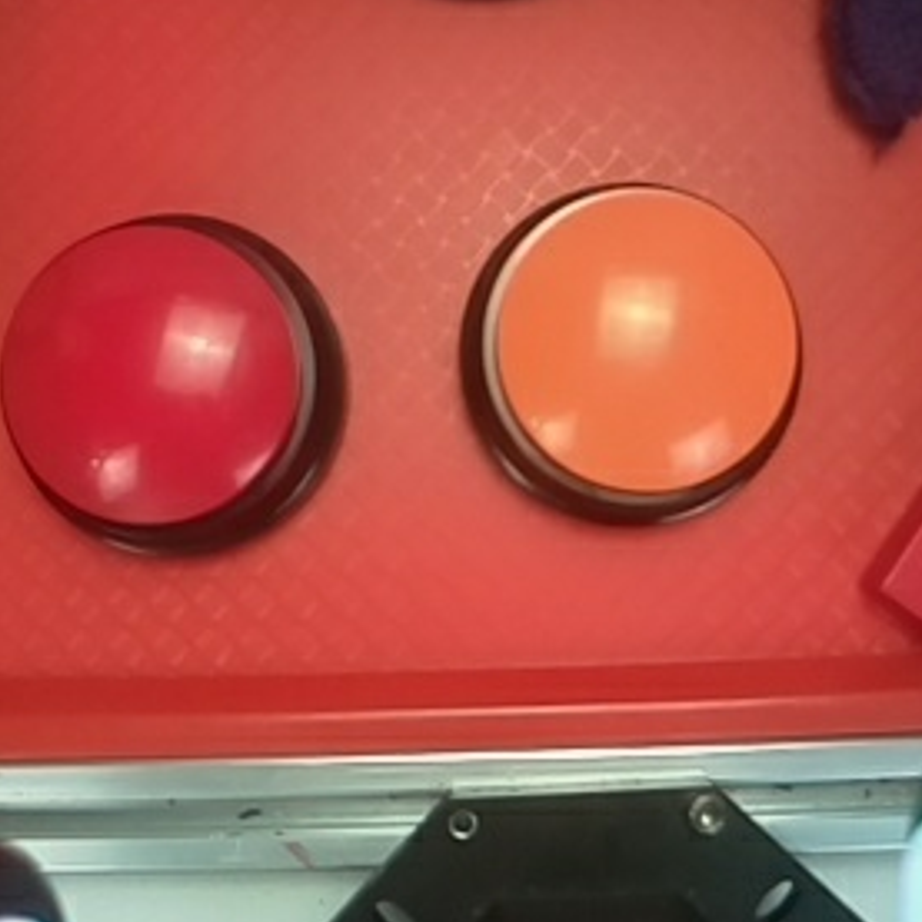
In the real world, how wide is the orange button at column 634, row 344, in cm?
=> 7.7 centimeters
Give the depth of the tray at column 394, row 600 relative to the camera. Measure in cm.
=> 29.2 centimeters
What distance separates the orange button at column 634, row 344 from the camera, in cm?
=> 26.2 centimeters
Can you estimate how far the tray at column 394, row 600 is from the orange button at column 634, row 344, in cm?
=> 9.2 centimeters
